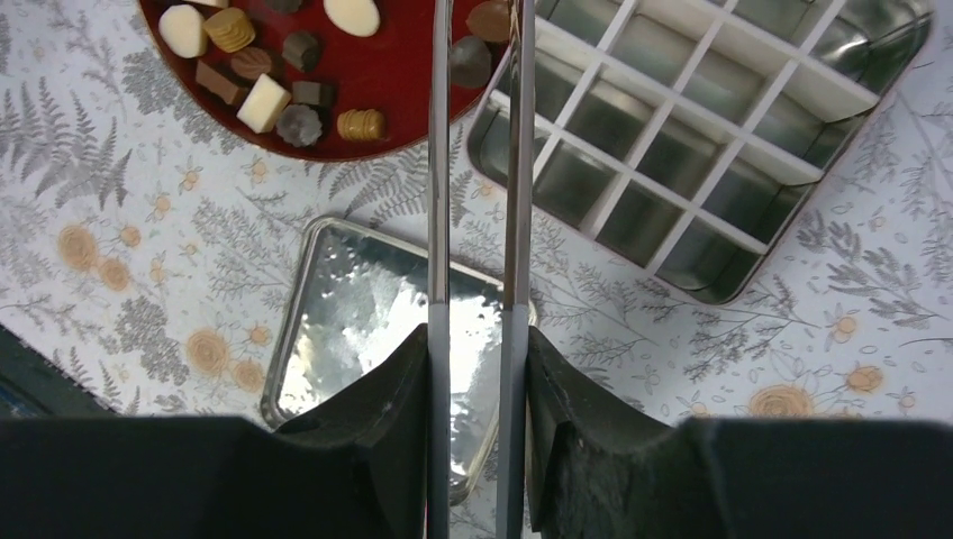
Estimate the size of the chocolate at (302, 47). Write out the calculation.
Real size ≈ 2.5 cm
Edge pixels: (293, 67), (310, 34)
Size in pixels = √((310 − 293)² + (67 − 34)²) = 37 px
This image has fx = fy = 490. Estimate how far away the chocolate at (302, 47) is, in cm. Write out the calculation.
Depth = focal length × real size / size in pixels = 490 × 2.5 / 37 = 33.1 cm
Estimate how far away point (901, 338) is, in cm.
30.6
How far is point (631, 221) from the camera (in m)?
0.324
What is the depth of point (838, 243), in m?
0.304
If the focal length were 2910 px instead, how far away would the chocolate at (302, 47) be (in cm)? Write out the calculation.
Depth = focal length × real size / size in pixels = 2910 × 2.5 / 37 = 196.6 cm
